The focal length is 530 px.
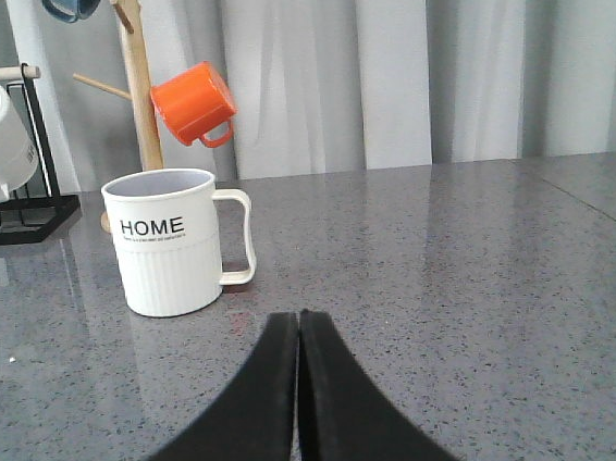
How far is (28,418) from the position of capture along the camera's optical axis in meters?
0.304

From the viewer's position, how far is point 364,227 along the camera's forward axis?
55.4 centimetres

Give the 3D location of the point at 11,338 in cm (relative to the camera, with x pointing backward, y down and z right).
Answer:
(-38.5, 7.8, -21.3)

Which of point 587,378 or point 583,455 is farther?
point 587,378

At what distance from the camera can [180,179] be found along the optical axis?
0.439 metres

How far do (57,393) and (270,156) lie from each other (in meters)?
0.484

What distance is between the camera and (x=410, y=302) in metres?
0.404

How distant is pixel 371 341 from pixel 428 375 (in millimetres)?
48

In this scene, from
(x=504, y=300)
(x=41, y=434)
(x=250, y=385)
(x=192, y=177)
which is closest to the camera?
(x=250, y=385)

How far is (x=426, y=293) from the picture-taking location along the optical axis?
0.416m

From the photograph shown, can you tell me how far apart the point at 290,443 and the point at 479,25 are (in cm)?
72.6

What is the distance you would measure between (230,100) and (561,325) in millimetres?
403

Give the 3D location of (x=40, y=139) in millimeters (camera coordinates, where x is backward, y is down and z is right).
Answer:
(-604, -103, -303)

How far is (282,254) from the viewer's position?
50.1cm

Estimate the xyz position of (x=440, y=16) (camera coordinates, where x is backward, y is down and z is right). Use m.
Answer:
(-0.706, -0.280, 0.173)

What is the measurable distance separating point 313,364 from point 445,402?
0.760 feet

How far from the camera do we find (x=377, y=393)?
0.269 feet

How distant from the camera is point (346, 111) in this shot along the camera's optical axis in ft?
2.440

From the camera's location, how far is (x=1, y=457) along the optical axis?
277 millimetres

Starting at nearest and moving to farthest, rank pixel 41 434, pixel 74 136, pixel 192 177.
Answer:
pixel 41 434 → pixel 192 177 → pixel 74 136

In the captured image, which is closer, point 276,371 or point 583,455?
point 276,371

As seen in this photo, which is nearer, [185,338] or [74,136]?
[185,338]

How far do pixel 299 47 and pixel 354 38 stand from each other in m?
0.074
